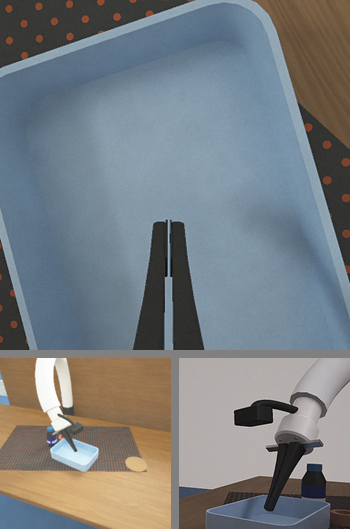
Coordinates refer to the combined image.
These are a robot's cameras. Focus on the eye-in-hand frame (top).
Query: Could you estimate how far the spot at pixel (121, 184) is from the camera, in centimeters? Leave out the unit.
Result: 16.1
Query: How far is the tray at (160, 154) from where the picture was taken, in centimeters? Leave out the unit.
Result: 15.9
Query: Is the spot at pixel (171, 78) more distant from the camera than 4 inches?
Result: Yes
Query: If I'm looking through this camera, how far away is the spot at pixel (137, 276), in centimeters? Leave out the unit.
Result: 16.1
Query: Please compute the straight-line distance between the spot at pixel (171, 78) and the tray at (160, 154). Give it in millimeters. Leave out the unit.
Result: 39
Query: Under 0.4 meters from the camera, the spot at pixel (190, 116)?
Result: Yes
